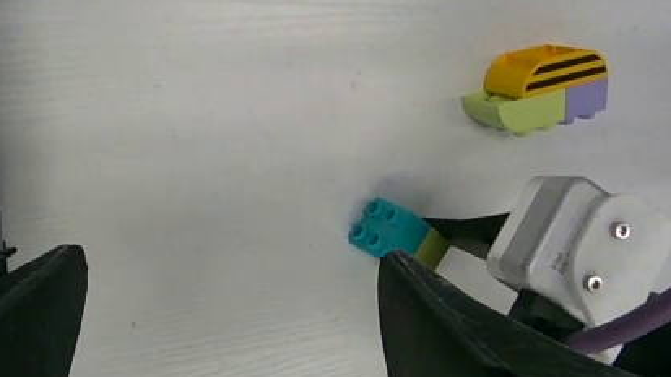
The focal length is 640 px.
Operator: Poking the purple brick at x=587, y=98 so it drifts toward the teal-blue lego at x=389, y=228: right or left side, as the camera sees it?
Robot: right
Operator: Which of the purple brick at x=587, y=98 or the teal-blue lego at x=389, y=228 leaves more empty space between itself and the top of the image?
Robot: the teal-blue lego
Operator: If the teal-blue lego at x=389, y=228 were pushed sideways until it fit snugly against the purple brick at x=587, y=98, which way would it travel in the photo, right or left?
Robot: right
